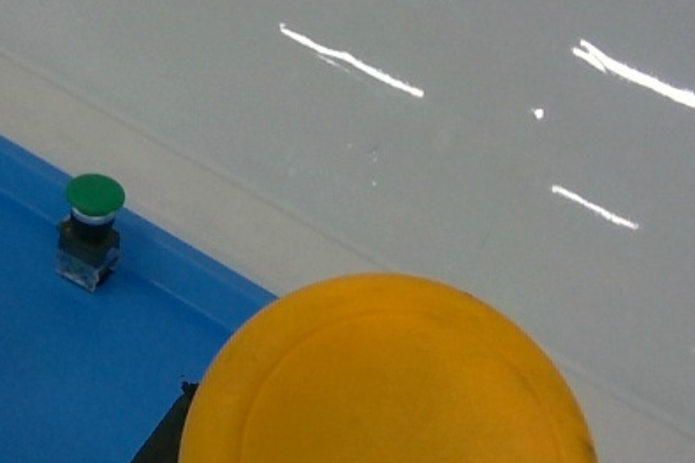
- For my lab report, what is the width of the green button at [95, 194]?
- I'd put it at 3.6 cm.
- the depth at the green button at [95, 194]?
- Close to 44.4 cm.
